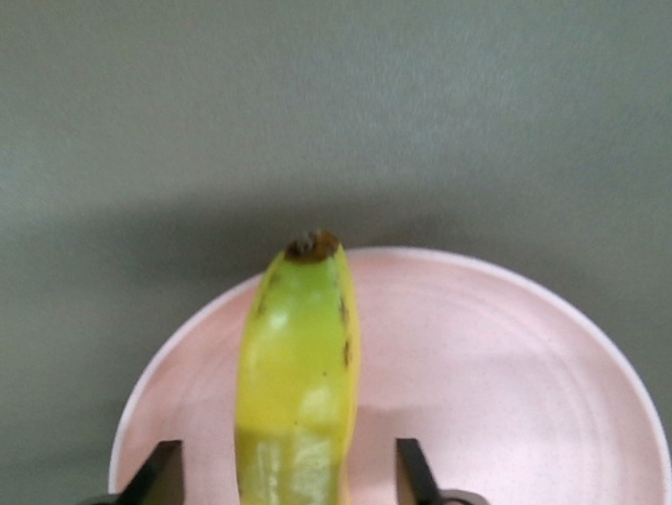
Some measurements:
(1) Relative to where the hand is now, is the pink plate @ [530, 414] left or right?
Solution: Right.
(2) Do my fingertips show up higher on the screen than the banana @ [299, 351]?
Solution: No.
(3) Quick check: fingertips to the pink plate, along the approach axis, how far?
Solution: 0.011 metres.
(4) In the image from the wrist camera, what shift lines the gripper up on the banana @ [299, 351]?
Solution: 0.005 metres right, then 0.045 metres up.
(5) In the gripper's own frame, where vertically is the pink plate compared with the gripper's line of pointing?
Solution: 0.010 metres up.
